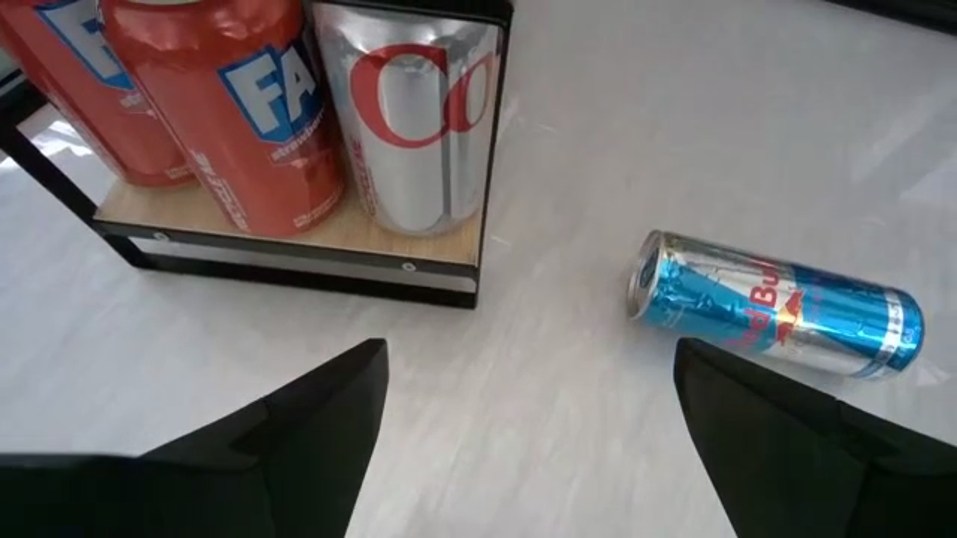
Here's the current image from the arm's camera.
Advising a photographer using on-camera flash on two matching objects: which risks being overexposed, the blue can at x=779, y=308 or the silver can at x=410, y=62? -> the silver can
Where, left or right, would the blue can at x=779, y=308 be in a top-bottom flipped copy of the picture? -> right
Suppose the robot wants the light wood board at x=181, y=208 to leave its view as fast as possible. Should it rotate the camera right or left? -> right
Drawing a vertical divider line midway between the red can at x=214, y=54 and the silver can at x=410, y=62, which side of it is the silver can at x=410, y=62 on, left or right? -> right
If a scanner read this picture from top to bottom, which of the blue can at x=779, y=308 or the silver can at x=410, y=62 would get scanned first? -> the silver can
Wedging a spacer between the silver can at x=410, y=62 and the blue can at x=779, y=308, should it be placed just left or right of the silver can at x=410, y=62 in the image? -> right
